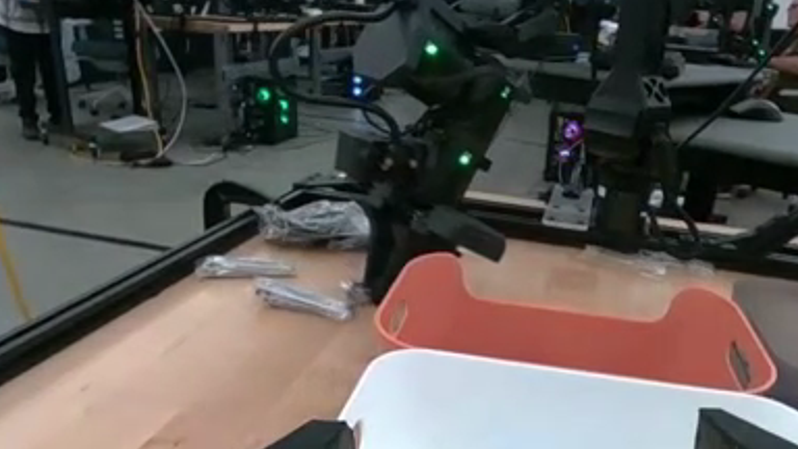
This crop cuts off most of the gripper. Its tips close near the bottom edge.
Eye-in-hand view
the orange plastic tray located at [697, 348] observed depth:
42.8 centimeters
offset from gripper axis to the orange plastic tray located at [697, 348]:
right by 13.9 centimeters; down by 11.0 centimeters
